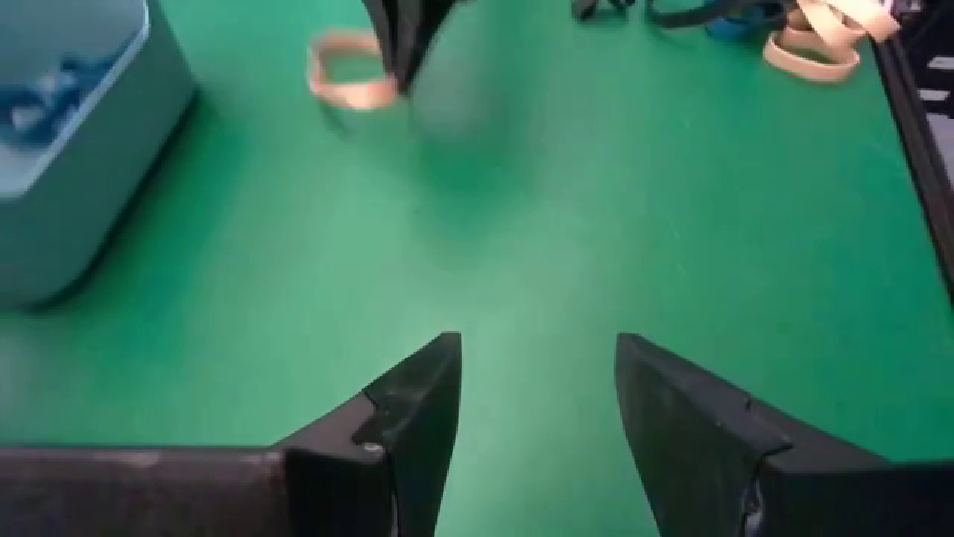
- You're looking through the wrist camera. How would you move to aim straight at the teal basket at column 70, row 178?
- 26.5 centimetres to the left and 1.0 centimetres up, then it's aligned.
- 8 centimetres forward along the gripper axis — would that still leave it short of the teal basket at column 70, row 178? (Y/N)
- Y
